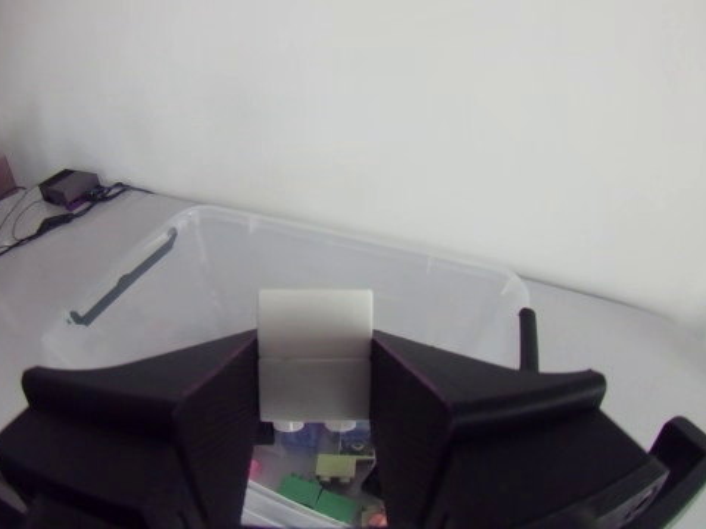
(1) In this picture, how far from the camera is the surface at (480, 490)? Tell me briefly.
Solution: It's 1.4 in away.
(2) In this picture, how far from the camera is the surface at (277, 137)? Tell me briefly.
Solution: It's 19.9 in away.
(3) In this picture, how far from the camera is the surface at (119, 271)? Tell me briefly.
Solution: It's 8.4 in away.
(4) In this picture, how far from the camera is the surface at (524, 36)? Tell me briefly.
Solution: It's 11.8 in away.
